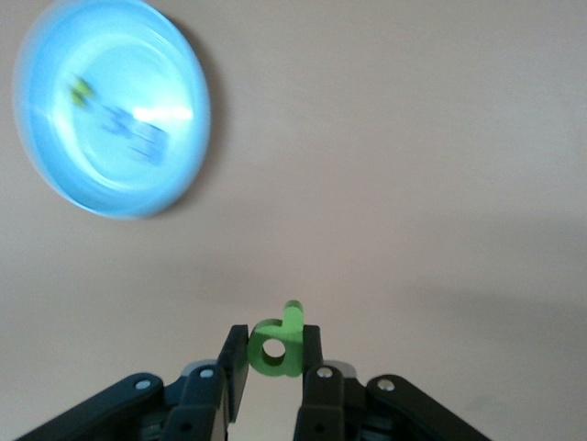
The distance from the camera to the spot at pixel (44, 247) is 15.6 inches.
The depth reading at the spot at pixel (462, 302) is 12.1 inches.
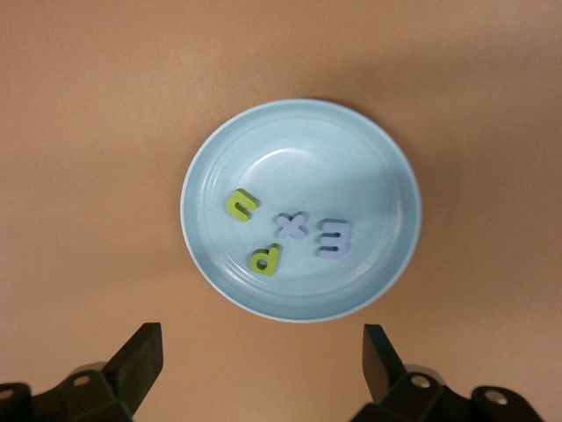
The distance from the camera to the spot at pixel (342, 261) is 12.5 inches.
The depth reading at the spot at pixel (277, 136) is 11.0 inches.
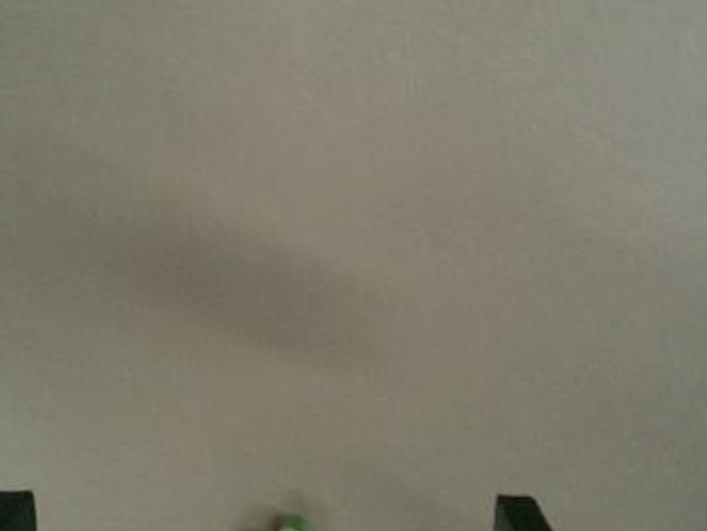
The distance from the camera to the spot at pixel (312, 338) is 9.8 inches.
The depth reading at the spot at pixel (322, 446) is 10.3 inches.
